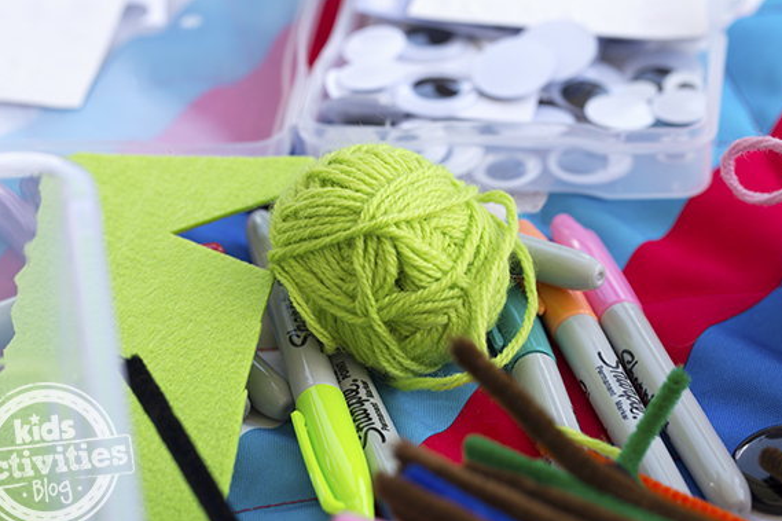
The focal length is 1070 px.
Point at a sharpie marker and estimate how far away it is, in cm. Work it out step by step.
Location: (315, 397)
Edge pixels: (252, 213), (359, 513)
Size in the image = √((359 − 252)² + (513 − 213)²) = 319 px
True size ≈ 8.6 cm
Distance = focal length × true size / size in the image = 1070 × 8.6 / 319 = 28.8 cm
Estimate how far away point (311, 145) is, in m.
0.399
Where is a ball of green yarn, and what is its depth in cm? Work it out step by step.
Location: (395, 260)
Edge pixels: (282, 194), (527, 334)
Size in the image = √((527 − 282)² + (334 − 194)²) = 282 px
True size ≈ 7.7 cm
Distance = focal length × true size / size in the image = 1070 × 7.7 / 282 = 29.2 cm
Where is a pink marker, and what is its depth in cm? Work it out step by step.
Location: (654, 373)
Edge pixels: (561, 213), (740, 513)
Size in the image = √((740 − 561)² + (513 − 213)²) = 349 px
True size ≈ 9.8 cm
Distance = focal length × true size / size in the image = 1070 × 9.8 / 349 = 30.0 cm
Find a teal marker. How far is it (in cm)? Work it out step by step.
Location: (533, 360)
Edge pixels: (507, 293), (569, 428)
Size in the image = √((569 − 507)² + (428 − 293)²) = 149 px
True size ≈ 4.2 cm
Distance = focal length × true size / size in the image = 1070 × 4.2 / 149 = 30.2 cm
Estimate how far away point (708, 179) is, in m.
0.385
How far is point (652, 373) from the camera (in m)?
0.299
